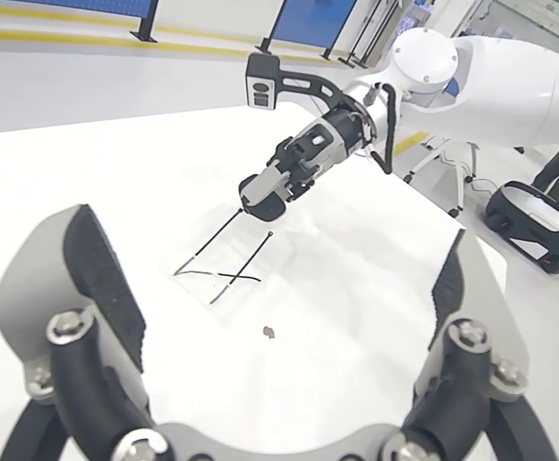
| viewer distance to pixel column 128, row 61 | 203cm |
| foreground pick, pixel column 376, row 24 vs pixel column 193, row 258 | pixel column 193, row 258 |
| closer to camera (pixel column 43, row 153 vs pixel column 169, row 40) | pixel column 43, row 153 |
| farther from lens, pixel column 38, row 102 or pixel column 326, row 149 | pixel column 38, row 102 |
